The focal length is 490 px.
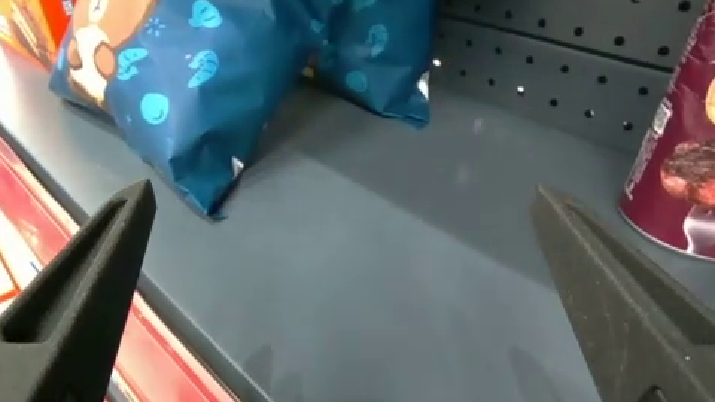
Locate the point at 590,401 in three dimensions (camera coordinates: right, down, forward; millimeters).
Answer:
(94, 81, 206)

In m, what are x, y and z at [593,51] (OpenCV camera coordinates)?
(0.161, -0.103, 0.354)

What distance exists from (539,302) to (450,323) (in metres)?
0.047

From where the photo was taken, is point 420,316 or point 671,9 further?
point 671,9

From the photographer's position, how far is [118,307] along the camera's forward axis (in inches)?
3.71

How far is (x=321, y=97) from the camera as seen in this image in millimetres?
388

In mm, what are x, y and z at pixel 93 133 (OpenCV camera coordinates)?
(-186, -48, 330)

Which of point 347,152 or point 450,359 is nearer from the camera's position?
point 450,359

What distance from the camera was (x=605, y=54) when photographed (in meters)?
0.353

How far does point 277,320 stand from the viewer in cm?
22.2

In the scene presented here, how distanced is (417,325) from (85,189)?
0.201 m

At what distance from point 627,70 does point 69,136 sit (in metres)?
0.383

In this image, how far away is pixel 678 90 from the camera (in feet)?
0.863

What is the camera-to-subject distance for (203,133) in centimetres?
27.6

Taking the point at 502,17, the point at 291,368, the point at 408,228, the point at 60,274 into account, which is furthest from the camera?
the point at 502,17

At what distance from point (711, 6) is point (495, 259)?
0.150 meters

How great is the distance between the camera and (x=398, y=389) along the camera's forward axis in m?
0.201

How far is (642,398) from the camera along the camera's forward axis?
0.282 feet

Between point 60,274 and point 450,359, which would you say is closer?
point 60,274

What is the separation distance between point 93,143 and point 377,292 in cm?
22.1

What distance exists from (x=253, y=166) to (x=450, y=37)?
0.634 ft

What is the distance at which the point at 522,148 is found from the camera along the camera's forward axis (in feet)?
1.125

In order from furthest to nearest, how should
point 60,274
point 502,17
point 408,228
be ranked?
point 502,17 → point 408,228 → point 60,274
